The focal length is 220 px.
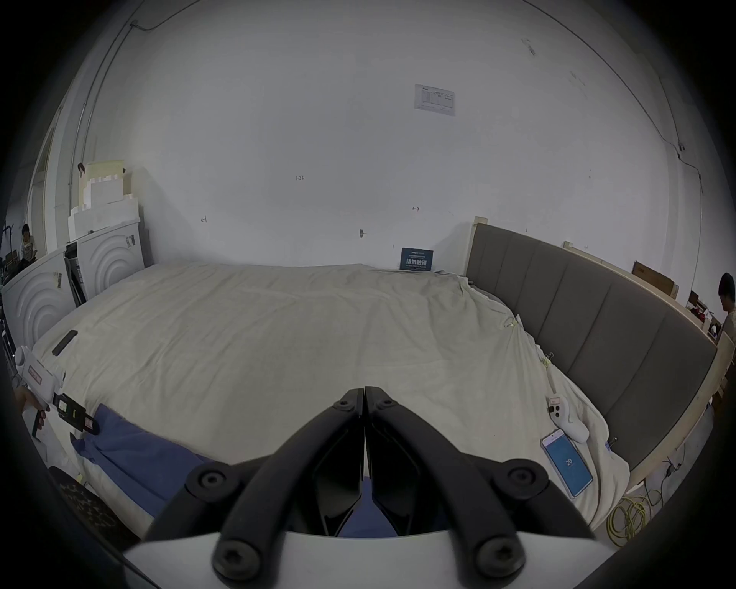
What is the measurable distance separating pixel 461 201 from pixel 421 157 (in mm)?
316

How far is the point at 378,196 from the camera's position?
1.03 m

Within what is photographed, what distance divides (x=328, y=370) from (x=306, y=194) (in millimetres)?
923

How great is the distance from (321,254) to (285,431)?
0.97m

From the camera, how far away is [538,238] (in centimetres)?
110.1

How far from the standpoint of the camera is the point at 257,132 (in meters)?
0.85

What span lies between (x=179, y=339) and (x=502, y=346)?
0.89 meters

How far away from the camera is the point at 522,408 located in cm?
33.3

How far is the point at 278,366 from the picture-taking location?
434 millimetres

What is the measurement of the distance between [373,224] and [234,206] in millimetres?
801

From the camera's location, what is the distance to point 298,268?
1064 mm

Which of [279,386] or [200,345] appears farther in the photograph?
[200,345]

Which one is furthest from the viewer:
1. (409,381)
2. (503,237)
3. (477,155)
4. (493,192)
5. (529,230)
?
(529,230)

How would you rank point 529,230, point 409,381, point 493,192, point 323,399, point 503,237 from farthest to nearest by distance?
point 529,230 → point 493,192 → point 503,237 → point 409,381 → point 323,399

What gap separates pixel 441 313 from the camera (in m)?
0.67

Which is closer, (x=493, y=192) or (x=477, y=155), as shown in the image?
(x=477, y=155)

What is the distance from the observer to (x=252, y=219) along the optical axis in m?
1.06

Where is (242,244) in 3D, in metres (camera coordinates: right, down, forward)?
(-0.733, -0.296, 1.108)

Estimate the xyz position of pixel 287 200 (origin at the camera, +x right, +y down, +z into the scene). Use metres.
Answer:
(-0.423, -0.495, 1.026)

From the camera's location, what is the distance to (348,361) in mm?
472

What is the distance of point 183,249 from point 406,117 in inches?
61.78

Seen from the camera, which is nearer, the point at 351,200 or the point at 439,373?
the point at 439,373

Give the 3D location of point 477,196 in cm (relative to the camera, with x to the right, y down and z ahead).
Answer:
(59.5, -53.9, 102.1)
